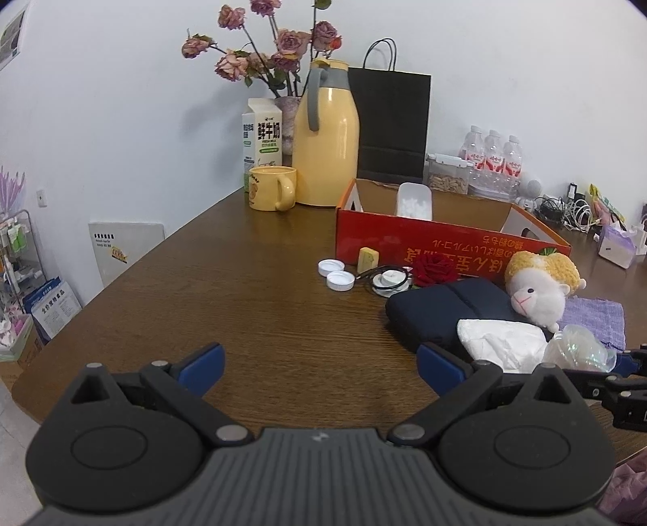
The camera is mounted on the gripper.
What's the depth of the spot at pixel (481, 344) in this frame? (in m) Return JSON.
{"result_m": 0.210}

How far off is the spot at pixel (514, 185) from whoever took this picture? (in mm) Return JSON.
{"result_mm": 721}

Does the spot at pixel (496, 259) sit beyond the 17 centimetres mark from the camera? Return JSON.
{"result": true}

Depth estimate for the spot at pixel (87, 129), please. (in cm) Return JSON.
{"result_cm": 80.5}

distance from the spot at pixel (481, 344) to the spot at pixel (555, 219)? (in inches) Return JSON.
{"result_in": 30.9}

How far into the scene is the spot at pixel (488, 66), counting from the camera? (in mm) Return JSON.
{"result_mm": 616}

